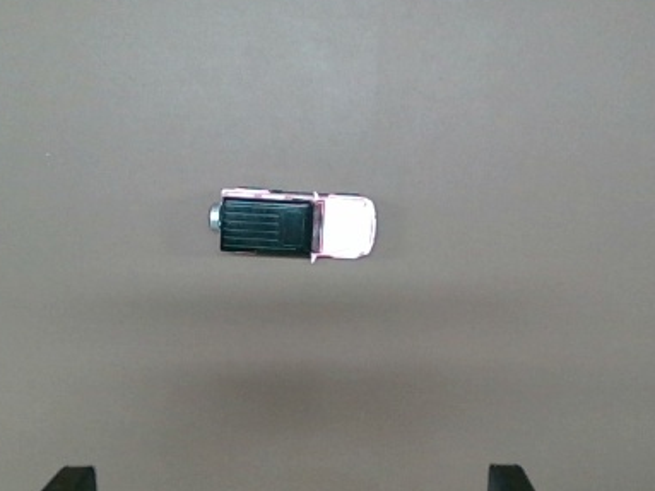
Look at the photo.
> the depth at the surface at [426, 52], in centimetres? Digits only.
53.3
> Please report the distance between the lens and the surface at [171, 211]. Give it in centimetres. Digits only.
55.6
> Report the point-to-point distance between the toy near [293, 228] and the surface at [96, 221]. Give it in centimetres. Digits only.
17.2
